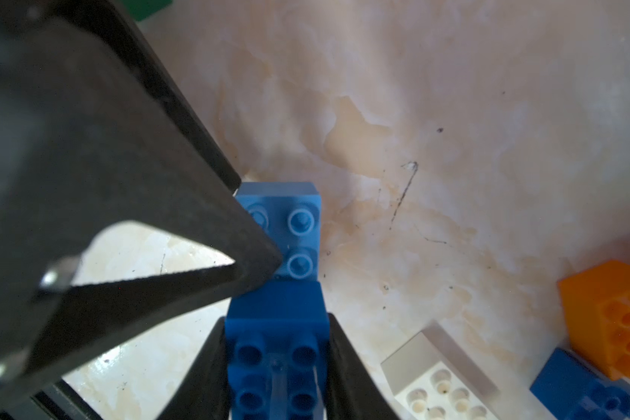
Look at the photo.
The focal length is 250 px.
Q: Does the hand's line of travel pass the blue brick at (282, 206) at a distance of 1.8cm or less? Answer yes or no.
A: No.
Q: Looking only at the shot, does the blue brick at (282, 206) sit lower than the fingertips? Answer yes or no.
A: No.
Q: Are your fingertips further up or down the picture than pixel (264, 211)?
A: Down.
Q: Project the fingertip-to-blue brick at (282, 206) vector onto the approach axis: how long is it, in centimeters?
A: 1.3
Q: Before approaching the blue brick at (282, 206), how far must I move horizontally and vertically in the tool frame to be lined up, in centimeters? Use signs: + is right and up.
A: [0.1, 4.3]
